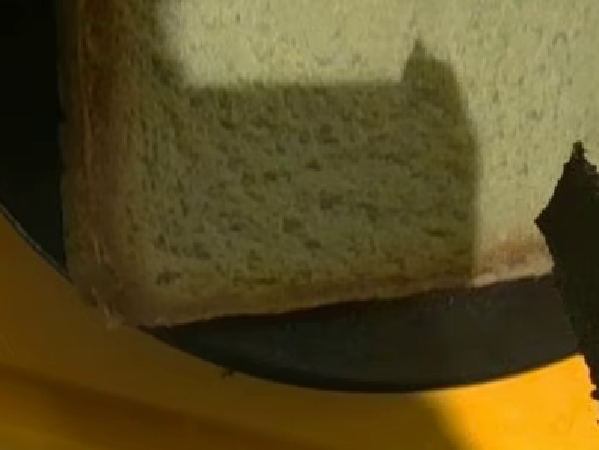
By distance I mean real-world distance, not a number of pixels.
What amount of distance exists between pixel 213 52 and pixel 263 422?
7.6 centimetres

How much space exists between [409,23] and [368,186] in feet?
0.096

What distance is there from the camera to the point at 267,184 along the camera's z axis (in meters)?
0.173

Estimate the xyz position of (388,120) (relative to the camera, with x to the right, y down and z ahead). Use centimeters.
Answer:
(1.5, -1.9, 18.0)

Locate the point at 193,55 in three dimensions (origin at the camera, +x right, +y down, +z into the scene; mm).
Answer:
(-18, -29, 165)

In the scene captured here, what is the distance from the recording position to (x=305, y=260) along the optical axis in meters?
0.177

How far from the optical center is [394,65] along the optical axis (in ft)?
0.588

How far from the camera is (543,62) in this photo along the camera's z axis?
188 mm

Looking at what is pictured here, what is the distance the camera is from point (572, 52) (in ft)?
0.620

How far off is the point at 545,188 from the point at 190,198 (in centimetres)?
6.7

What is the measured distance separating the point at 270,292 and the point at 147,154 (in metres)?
0.033

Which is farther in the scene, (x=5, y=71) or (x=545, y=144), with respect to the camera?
(x=545, y=144)

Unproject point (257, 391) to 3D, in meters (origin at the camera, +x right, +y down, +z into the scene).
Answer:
(-0.009, 0.033, 0.196)

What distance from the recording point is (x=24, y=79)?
15.3cm

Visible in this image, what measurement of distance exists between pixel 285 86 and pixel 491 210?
45 mm

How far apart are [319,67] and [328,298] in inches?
1.60

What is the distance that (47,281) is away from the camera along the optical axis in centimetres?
17.7

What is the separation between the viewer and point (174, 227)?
166mm

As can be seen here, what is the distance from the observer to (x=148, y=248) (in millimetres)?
163
